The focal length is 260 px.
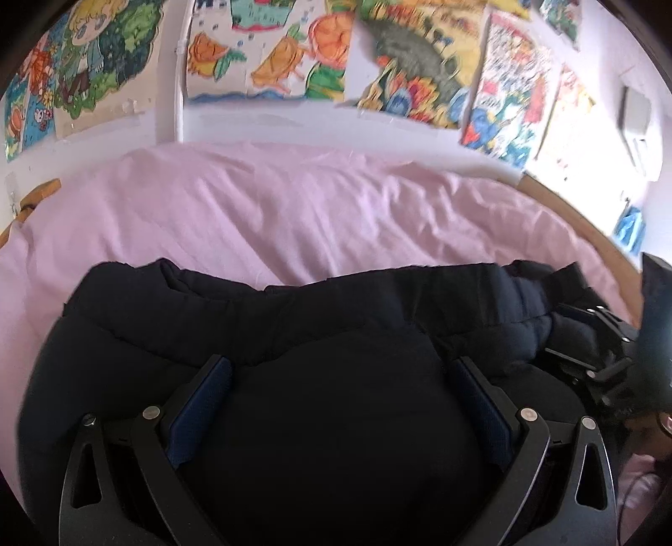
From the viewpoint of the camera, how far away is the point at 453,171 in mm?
512

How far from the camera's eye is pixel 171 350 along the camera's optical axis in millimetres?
110

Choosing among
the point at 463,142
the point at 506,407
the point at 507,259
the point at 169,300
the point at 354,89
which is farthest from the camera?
the point at 463,142

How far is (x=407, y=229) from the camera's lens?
0.993 ft

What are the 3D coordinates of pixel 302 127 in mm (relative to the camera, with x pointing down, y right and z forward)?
(-266, -60, 380)

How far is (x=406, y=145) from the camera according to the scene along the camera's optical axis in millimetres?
452

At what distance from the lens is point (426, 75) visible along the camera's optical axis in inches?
13.56

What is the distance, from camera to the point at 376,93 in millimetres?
365

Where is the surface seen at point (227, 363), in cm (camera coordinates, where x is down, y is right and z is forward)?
(3.7, -5.0, 10.7)

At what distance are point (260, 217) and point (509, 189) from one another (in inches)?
18.98

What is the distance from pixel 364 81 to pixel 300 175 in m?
0.252

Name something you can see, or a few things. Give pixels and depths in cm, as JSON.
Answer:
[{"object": "pink bedsheet", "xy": [294, 219], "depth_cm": 23.9}, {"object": "large black puffer jacket", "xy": [294, 319], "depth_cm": 12.6}]

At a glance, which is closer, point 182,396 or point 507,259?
point 182,396

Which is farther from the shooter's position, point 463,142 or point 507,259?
point 463,142

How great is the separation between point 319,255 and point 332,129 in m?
0.293

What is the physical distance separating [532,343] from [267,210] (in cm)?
24.6

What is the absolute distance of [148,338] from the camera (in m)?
0.109

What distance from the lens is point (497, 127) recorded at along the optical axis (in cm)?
43.9
